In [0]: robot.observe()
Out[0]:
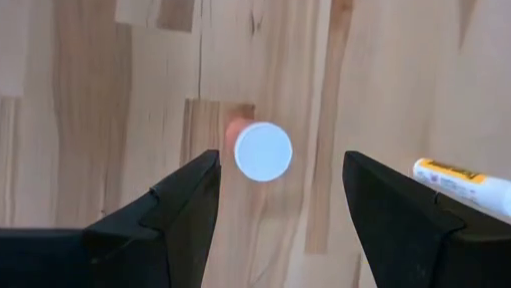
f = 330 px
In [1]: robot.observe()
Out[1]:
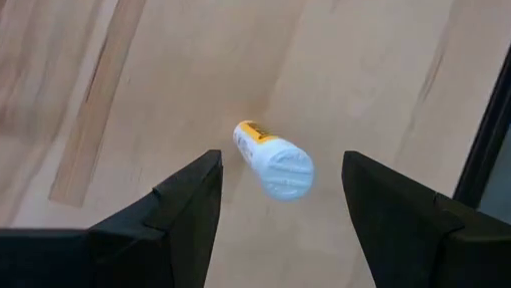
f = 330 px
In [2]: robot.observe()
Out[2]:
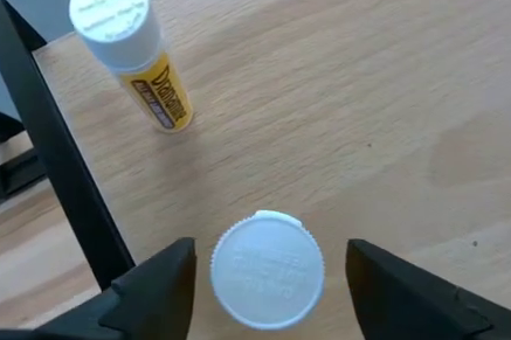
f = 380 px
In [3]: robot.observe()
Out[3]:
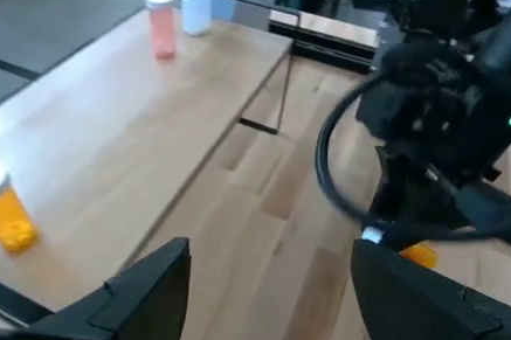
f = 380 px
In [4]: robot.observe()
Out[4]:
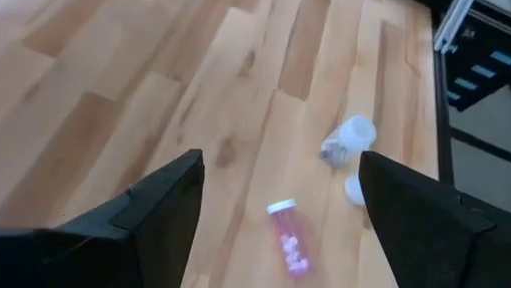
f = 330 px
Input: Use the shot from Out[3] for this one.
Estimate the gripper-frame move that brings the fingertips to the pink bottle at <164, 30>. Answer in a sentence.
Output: It needs 3.7 inches left, 3.1 inches up and 13.0 inches forward.
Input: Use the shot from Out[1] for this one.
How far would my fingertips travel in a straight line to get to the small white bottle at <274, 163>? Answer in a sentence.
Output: The gap is 0.2 inches.
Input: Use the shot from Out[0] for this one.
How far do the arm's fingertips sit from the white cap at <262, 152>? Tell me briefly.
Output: 2.5 inches away.
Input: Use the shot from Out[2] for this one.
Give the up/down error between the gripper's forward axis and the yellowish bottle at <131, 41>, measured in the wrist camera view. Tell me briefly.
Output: Target offset 2.3 inches up.
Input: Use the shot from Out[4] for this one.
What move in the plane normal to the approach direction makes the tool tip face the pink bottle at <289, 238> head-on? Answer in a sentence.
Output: Move 0.7 inches right and 6.4 inches down.
